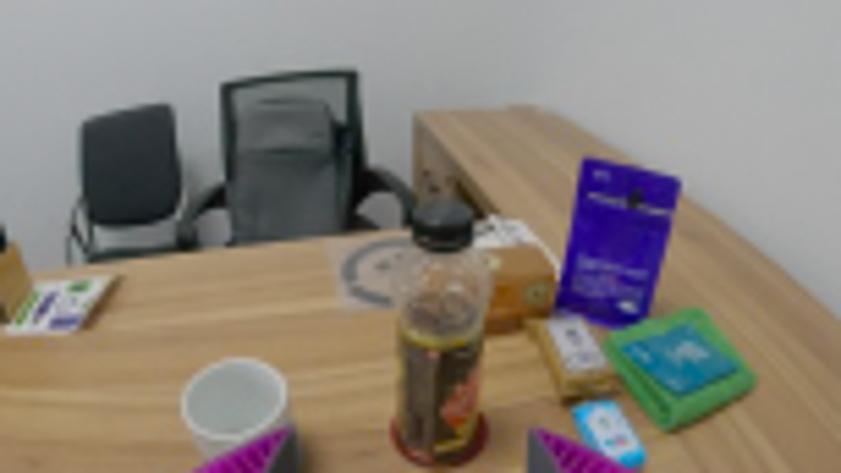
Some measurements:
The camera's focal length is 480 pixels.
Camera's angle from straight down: 61°
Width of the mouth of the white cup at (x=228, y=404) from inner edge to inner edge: 77 mm
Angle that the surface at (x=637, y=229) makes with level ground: 81°
